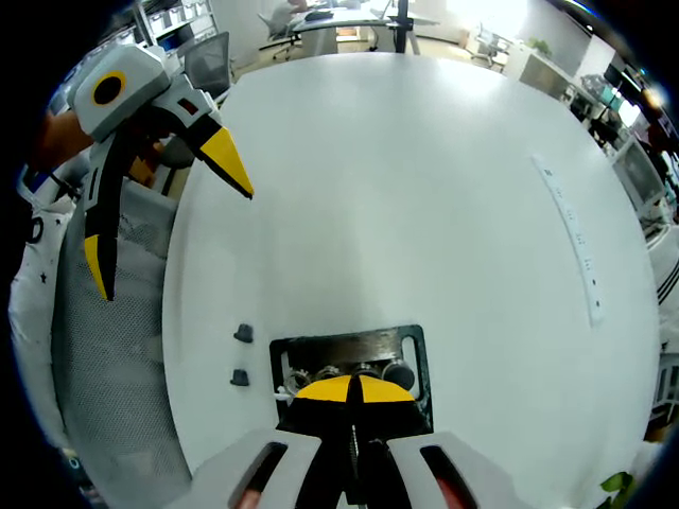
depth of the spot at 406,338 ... 18.8 cm
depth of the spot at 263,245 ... 22.3 cm
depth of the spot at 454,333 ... 18.9 cm
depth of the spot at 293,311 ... 20.1 cm
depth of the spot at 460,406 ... 16.6 cm
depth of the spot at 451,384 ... 17.4 cm
